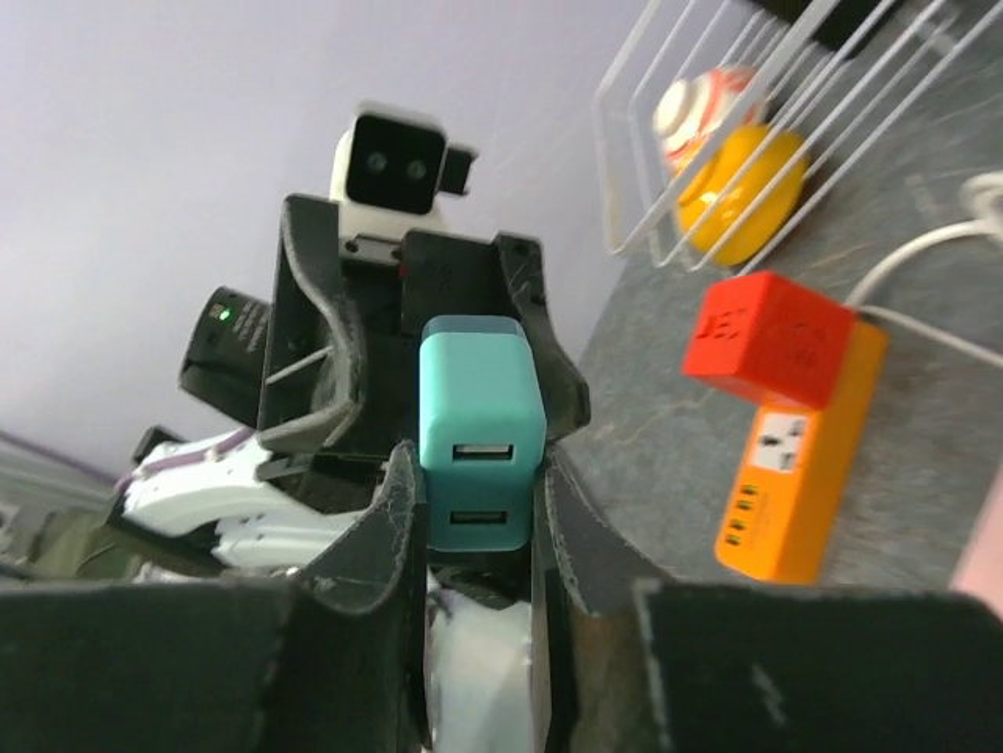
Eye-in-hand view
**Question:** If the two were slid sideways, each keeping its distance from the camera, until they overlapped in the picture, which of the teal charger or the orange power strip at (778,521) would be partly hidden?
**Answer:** the orange power strip

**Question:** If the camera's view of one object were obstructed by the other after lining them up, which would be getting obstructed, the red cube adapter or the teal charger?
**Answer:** the red cube adapter

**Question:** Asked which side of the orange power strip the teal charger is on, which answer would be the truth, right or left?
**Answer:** left

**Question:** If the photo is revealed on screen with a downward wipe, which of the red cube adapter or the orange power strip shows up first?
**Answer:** the red cube adapter

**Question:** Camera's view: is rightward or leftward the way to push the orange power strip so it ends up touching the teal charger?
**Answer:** leftward

